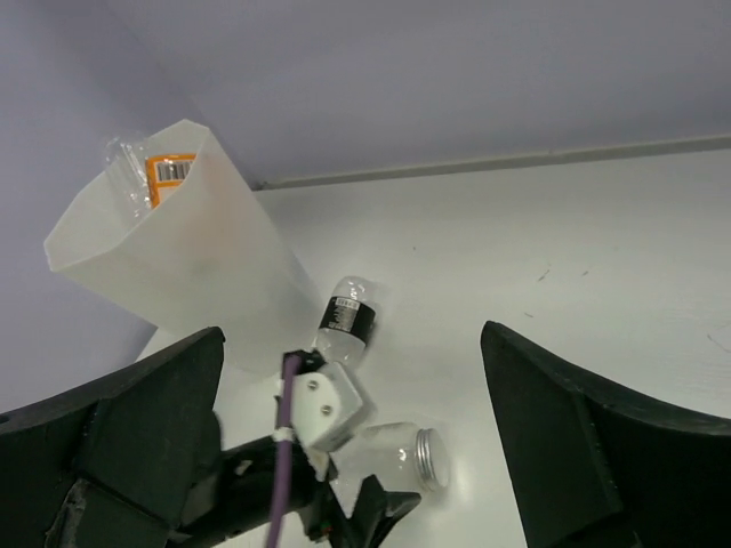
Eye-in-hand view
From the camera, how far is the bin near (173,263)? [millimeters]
432mm
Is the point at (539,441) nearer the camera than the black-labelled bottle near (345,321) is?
yep
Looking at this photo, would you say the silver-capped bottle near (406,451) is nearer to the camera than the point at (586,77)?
yep
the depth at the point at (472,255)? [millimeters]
592mm
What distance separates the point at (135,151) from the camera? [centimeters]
55.5cm
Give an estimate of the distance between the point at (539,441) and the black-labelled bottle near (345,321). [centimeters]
44.1cm
